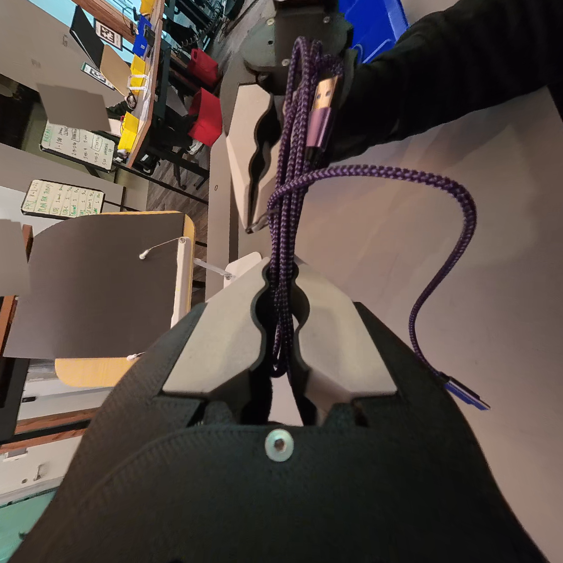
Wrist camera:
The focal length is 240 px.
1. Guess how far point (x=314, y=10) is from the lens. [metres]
0.162
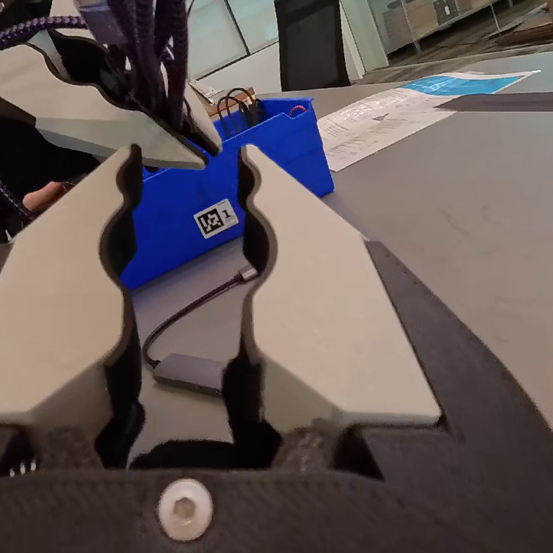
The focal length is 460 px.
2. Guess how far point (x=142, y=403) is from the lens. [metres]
0.308
